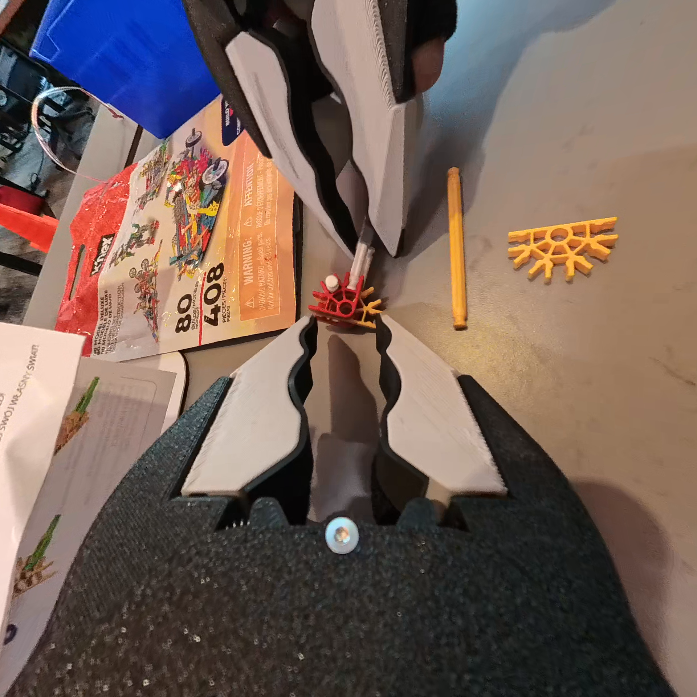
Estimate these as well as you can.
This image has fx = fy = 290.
**Now determine: the booklet at <37, 433> or the yellow half-round connector at <562, 245>, which is farther from the camera?
1) the booklet 2) the yellow half-round connector**
2) the yellow half-round connector

**Now determine: the blue bin at <124, 64> or the white rod at <360, 260>, which is farther from the camera?
1) the white rod 2) the blue bin**
2) the blue bin

**Now determine: the yellow rod at <456, 245> or the printed toy-set bag at <188, 245>, which is farther from the camera?
1) the printed toy-set bag 2) the yellow rod**
1) the printed toy-set bag

**Now determine: the grey table at <565, 396> or the red connector at <341, 301>, which is farther from the camera?
1) the red connector 2) the grey table**
1) the red connector

**Now determine: the spot at <273, 109> or the spot at <451, 370>, which is farther from the camera?
1) the spot at <273, 109> 2) the spot at <451, 370>**
1) the spot at <273, 109>

**Now determine: the spot at <373, 16> or the spot at <296, 219>, which is farther from the camera?
1) the spot at <296, 219> 2) the spot at <373, 16>**
1) the spot at <296, 219>

**Let me know the depth of the spot at <525, 265>.
1) 0.09 meters 2) 0.20 meters 3) 0.06 meters 4) 0.13 meters**
4) 0.13 meters

**The grey table at <565, 396> from the blue bin at <124, 64>, distance?
1) 1.16 meters 2) 0.69 meters 3) 0.41 meters 4) 1.96 meters**
3) 0.41 meters

